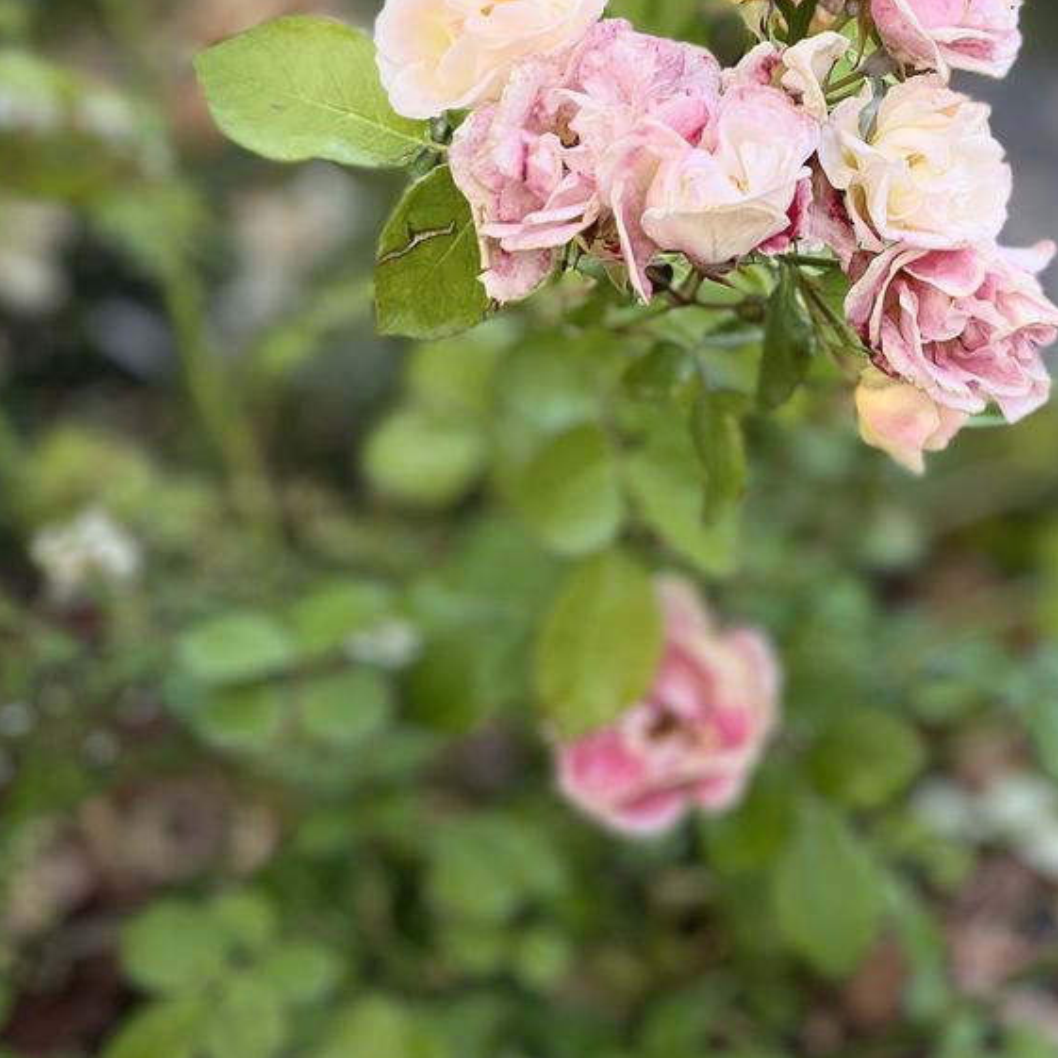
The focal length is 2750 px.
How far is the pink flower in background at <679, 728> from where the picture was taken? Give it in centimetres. Approximately 62cm
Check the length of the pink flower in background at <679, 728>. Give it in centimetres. Approximately 6cm
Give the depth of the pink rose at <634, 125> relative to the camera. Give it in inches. Approximately 18in
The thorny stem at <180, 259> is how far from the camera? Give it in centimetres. Approximately 73cm
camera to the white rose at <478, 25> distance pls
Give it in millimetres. Approximately 469mm
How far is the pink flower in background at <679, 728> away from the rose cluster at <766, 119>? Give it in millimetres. Approximately 212mm
